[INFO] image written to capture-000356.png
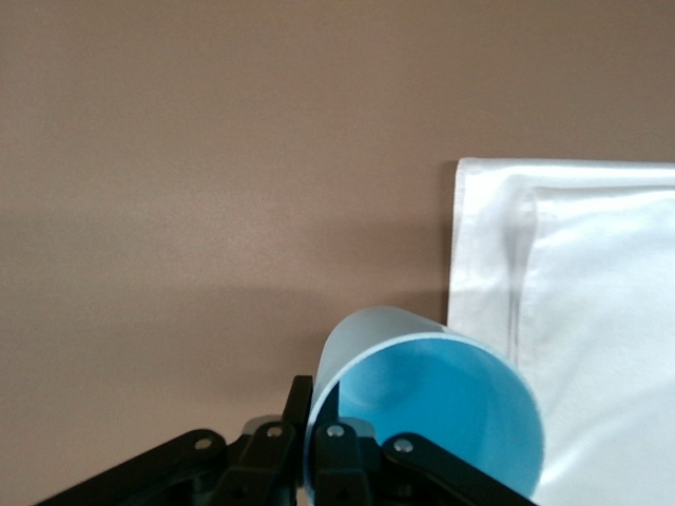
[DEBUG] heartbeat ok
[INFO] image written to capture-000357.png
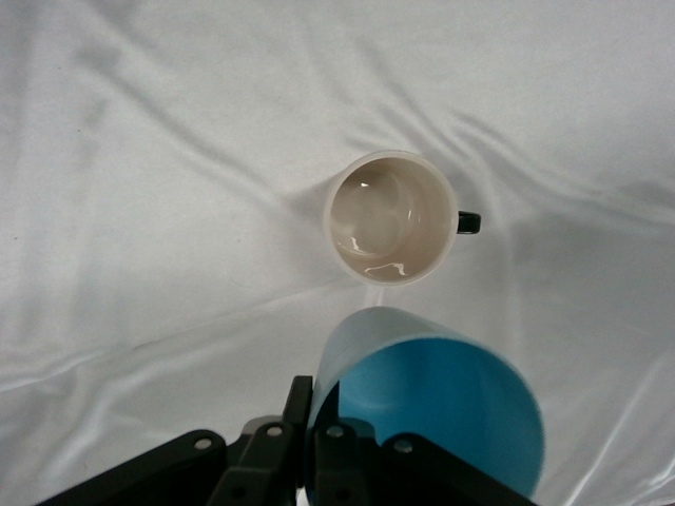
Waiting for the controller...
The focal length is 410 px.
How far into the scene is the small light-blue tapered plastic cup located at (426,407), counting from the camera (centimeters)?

About 20.1cm.

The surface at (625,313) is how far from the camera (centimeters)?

About 41.3cm.

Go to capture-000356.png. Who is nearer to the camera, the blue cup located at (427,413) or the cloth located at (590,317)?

The blue cup.

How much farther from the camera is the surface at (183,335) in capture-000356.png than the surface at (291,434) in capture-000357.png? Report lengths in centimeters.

15.2cm.

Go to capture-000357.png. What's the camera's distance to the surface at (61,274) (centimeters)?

About 34.1cm.

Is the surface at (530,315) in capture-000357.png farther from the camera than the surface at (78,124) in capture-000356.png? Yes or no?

Yes.

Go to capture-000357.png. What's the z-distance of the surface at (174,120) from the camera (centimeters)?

About 33.2cm.

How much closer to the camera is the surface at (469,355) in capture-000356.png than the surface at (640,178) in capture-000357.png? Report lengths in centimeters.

20.7cm.

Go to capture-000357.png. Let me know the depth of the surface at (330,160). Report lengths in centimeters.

About 35.2cm.

